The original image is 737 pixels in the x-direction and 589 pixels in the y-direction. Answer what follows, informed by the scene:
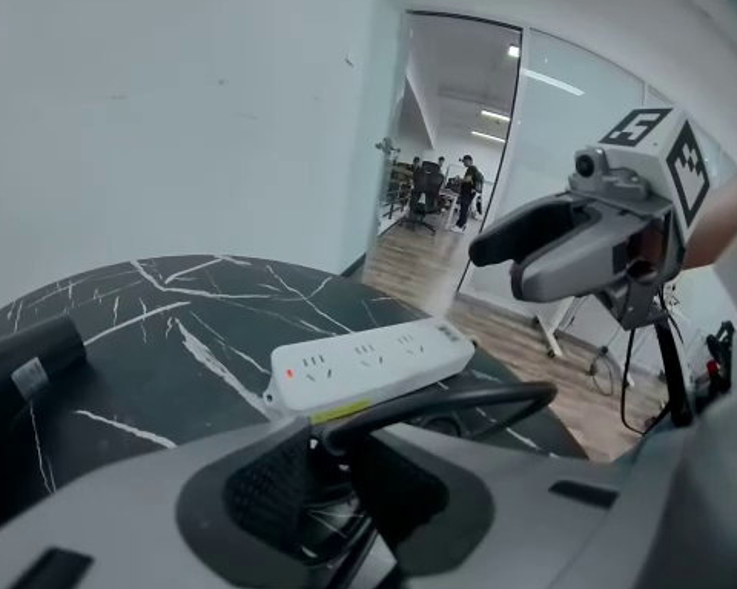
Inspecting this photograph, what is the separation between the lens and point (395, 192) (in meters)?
3.706

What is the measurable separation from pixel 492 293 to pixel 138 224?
2.294m

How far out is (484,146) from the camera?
352.7 centimetres

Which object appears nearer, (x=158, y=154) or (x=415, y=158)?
(x=158, y=154)

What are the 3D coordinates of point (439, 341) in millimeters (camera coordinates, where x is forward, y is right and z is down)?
(205, 65, 41)

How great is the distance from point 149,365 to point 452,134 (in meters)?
4.771

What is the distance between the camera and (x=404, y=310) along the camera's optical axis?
296 mm

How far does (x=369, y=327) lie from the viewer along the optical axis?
250 mm

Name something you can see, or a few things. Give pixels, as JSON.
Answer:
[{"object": "black cord", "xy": [465, 401]}]

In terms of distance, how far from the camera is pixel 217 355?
0.539ft

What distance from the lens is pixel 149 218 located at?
344mm

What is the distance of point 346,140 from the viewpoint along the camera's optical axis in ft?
3.603

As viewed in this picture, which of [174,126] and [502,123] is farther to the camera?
[502,123]

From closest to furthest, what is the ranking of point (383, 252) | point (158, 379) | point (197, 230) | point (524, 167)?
point (158, 379)
point (197, 230)
point (524, 167)
point (383, 252)

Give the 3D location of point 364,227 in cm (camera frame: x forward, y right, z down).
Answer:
(187.0, -2.3, -54.7)

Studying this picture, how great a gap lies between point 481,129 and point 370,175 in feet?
10.938

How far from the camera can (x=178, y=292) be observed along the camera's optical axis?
222 mm

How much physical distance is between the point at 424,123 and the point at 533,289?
4.326 metres
